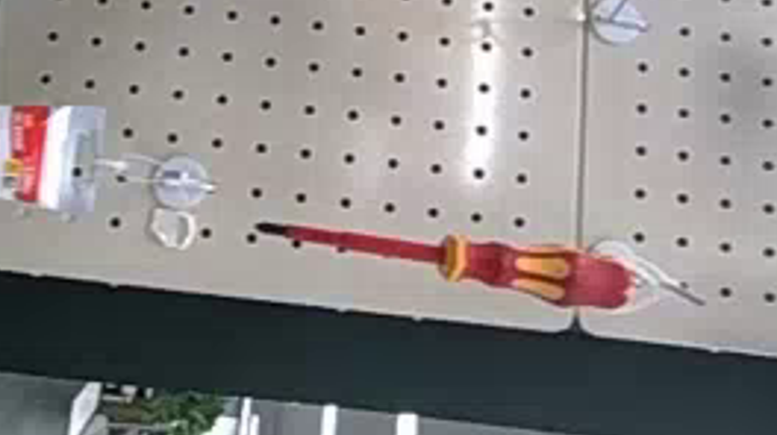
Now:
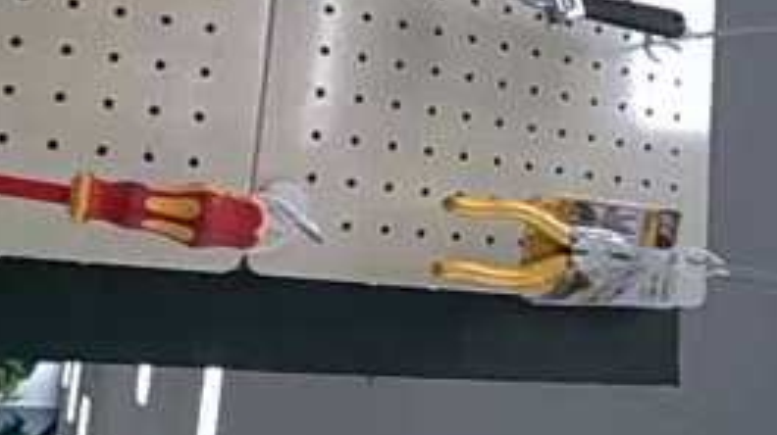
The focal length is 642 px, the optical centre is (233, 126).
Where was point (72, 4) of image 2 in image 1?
[398, 78]
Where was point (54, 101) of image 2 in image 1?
[388, 168]
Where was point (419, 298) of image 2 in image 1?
[761, 367]
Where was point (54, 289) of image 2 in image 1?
[384, 342]
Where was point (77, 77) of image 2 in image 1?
[408, 145]
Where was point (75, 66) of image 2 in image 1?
[404, 134]
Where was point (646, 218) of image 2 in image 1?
out of view
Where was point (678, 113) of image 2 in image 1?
out of view
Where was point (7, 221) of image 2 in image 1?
[353, 278]
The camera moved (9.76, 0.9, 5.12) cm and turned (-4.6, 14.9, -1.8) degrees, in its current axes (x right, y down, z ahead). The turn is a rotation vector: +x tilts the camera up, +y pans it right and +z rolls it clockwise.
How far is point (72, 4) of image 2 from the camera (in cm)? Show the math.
Same point in image 1: (398, 78)
Lens distortion: small
Without the rotation = (398, 78) rotated by (4.6, -14.9, 1.8) degrees = (230, 30)
Parallax in x = 230 - 72 = 158 px
Pixels from centre = 230 - 233 = -3 px
Depth = (focal length * move right - pixels from centre * move ahead) / parallax = (642 * 9.76 - (-3) * 5.12) / 158 = (6265.92 - (-15.36)) / 158 = 6281.28 / 158 = 39.8 cm
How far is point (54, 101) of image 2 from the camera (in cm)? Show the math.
Same point in image 1: (388, 168)
Lens distortion: small
Without the rotation = (388, 168) rotated by (4.6, -14.9, 1.8) degrees = (217, 118)
Parallax in x = 217 - 54 = 163 px
Pixels from centre = 217 - 233 = -16 px
Depth = (focal length * move right - pixels from centre * move ahead) / parallax = (642 * 9.76 - (-16) * 5.12) / 163 = (6265.92 - (-81.92)) / 163 = 6347.84 / 163 = 38.9 cm
